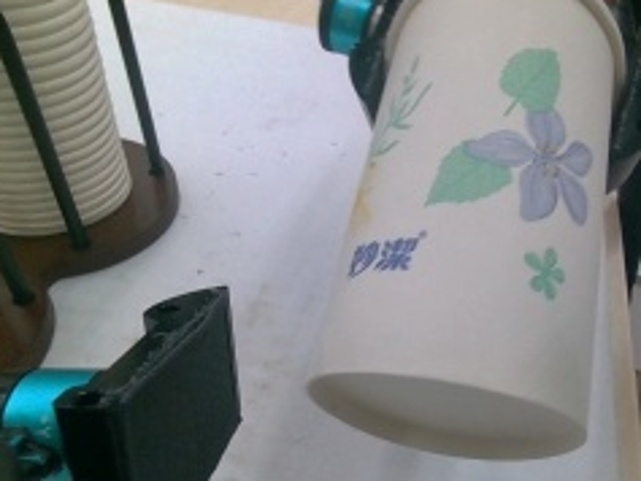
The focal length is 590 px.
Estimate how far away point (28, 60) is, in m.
0.217
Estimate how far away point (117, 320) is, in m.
0.258
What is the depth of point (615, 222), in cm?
34.1
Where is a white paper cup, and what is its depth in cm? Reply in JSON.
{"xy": [455, 341], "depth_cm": 9.4}
